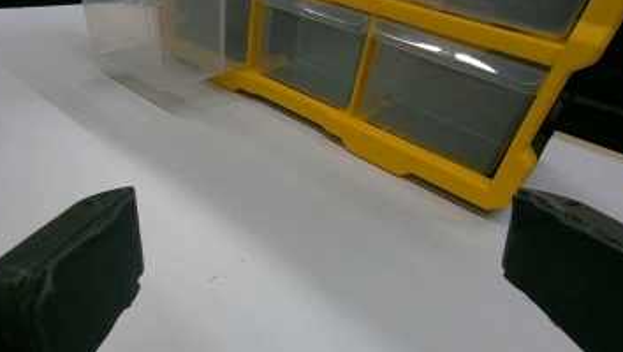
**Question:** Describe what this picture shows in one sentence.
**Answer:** Two dark gripper fingers reach over a white surface towards a yellow-framed organiser with clear plastic drawers, one of which is pulled out.

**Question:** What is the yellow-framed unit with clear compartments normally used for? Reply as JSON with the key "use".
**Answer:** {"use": "storing and sorting small items"}

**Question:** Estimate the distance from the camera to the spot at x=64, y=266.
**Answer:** 0.061 m

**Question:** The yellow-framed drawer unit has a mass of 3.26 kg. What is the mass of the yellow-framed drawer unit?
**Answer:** The yellow-framed drawer unit has a mass of 3.26 kg.

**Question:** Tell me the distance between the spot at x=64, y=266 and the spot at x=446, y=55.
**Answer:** 0.255 m

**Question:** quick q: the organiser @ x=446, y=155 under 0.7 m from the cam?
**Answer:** Yes

